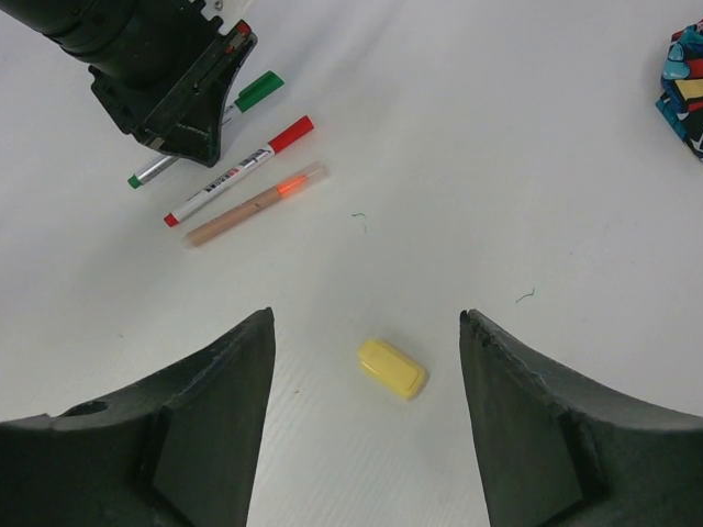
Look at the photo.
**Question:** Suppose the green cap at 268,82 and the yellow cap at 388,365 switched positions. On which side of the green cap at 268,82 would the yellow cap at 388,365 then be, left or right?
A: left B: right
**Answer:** A

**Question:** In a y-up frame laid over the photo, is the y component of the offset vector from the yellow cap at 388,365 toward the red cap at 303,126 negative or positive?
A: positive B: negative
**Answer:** A

